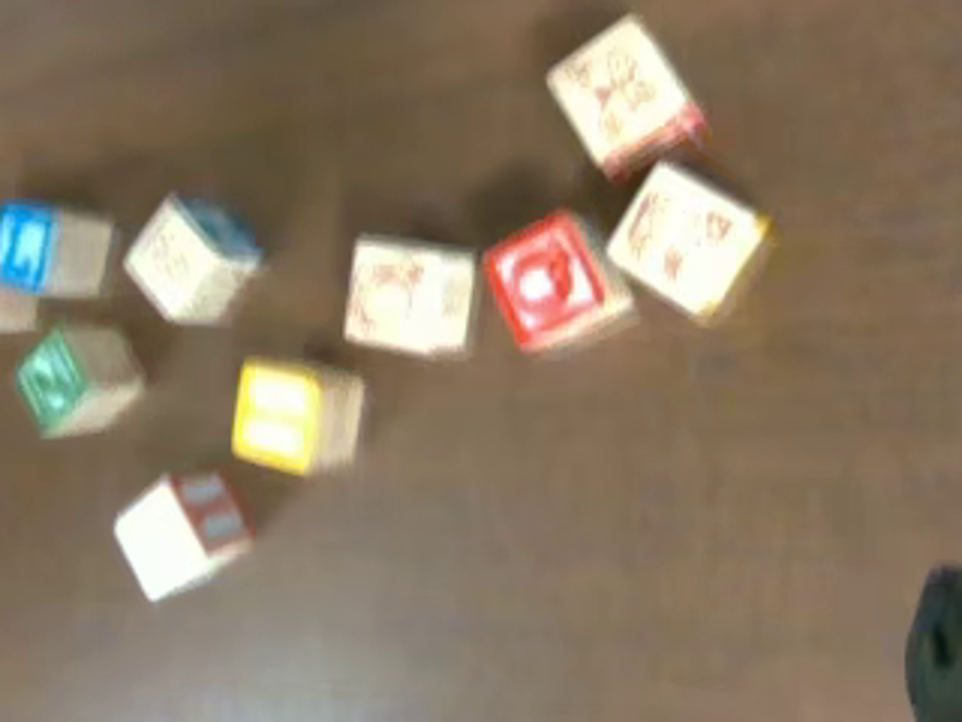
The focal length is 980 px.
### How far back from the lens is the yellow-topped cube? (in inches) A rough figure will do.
about 12 inches

